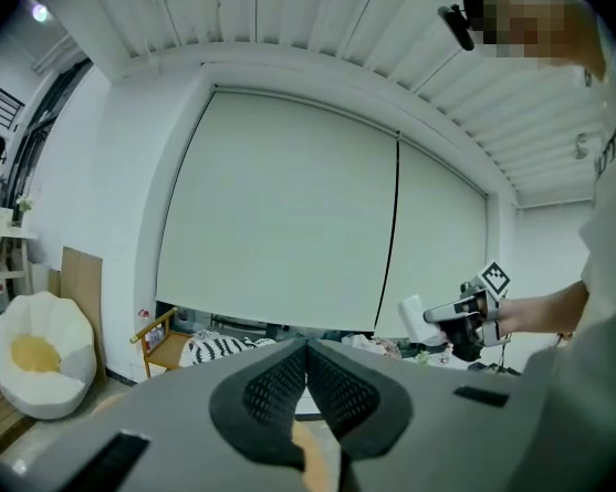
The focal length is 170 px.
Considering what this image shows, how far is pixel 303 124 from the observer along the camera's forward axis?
4.092ft

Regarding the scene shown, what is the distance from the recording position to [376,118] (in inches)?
52.74

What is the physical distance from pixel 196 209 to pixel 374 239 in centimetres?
138.6

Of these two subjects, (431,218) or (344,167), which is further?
(431,218)

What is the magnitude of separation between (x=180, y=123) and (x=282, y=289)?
1.47 metres

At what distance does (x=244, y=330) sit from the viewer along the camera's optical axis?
1.66 m

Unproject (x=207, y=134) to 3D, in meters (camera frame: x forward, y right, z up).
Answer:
(1.101, -0.800, 0.912)

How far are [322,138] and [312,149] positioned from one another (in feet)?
0.49

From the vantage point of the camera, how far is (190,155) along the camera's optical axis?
3.519ft

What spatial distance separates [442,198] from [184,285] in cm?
255.9

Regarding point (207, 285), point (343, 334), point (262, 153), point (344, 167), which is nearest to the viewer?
point (207, 285)

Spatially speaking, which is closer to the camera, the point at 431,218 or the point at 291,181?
the point at 291,181

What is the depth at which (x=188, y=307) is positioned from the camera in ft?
3.38

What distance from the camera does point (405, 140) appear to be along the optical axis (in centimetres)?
143.4

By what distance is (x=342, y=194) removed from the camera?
127.9 centimetres

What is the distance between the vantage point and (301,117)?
1247mm

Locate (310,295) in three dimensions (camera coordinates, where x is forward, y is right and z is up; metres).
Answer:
(1.199, 0.017, -0.370)

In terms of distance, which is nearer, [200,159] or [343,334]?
[200,159]

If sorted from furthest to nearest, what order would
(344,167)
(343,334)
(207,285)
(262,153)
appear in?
(343,334) → (344,167) → (262,153) → (207,285)

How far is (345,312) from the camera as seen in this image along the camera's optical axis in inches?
49.06

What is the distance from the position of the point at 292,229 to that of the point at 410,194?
116.9 centimetres

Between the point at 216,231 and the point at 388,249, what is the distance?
136.2 cm

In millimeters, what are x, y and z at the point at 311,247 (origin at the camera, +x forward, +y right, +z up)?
(1216, 24, -8)
